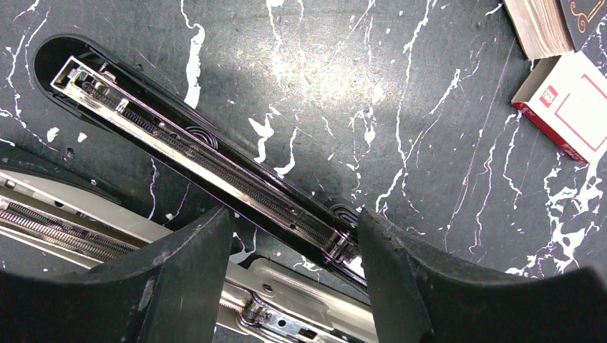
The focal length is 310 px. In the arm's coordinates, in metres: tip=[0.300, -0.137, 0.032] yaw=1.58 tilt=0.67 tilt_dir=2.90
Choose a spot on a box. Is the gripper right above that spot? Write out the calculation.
Box: at (559, 98)
Spot straight below the gripper: (290, 206)
Offset right in the picture ≈ 0.151 m
Offset up in the picture ≈ 0.055 m
Picture right, in the arm's axes = (cos(yaw), sin(yaw)) = (cos(1.58), sin(1.58)) = (-0.009, 1.000)
Picture up, in the arm's axes = (-sin(yaw), cos(yaw)) = (-1.000, -0.009)
Move = offset right × picture right + offset up × picture up = 0.151 × (-0.009, 1.000) + 0.055 × (-1.000, -0.009) = (-0.056, 0.151) m
Target = tip + move = (0.300, -0.137) + (-0.056, 0.151) = (0.244, 0.014) m
Length of the move = √((-0.056)² + 0.151²) = 0.161 m
Lined up (within 0.02 m)? 0.161 ≥ 0.02, so no
